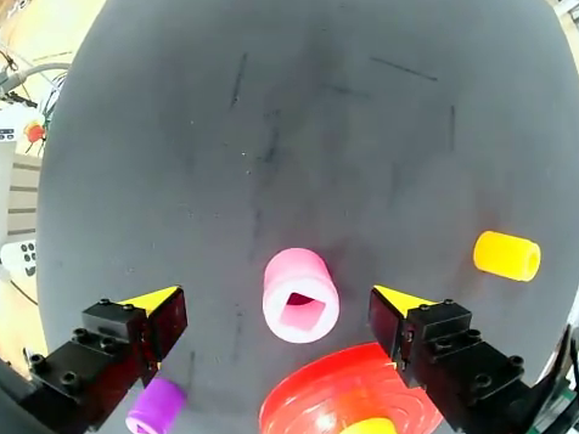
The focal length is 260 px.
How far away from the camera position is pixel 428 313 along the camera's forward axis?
0.083m

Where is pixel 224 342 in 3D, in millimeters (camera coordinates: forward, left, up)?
(165, 46, -90)

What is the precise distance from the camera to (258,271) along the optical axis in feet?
0.526

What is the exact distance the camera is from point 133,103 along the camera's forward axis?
5.98 inches

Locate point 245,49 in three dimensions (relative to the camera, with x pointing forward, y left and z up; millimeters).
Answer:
(150, 31, 116)

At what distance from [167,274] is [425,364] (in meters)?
0.160

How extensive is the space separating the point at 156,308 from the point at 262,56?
0.534 feet

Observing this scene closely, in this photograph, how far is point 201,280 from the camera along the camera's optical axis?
0.529 feet

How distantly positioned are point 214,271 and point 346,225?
0.089m

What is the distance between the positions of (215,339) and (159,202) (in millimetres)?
104

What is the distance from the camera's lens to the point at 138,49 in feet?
0.487

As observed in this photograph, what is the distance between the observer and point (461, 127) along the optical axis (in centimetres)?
15.3

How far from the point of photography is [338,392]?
0.146m

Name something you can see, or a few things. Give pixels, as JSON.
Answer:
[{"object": "pink cylinder", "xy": [301, 296]}]

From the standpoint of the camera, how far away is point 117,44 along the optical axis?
0.484 feet
